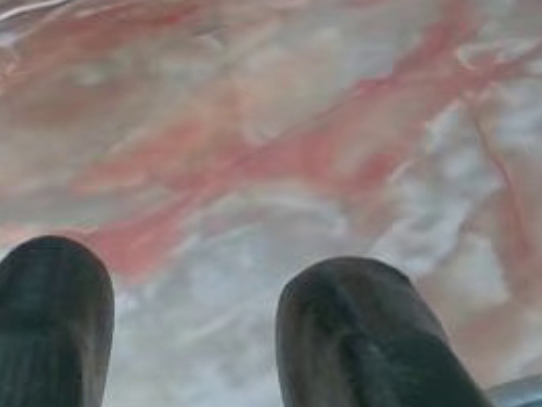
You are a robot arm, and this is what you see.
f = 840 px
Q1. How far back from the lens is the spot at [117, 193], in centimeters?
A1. Around 35.9 centimeters

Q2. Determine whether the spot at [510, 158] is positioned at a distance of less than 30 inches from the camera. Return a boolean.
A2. True

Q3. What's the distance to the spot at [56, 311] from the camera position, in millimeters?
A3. Around 83 millimeters

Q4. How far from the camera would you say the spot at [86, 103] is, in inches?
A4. Around 17.9 inches

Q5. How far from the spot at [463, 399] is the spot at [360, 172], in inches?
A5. Around 10.6 inches

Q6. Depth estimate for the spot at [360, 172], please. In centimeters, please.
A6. Around 34.2 centimeters

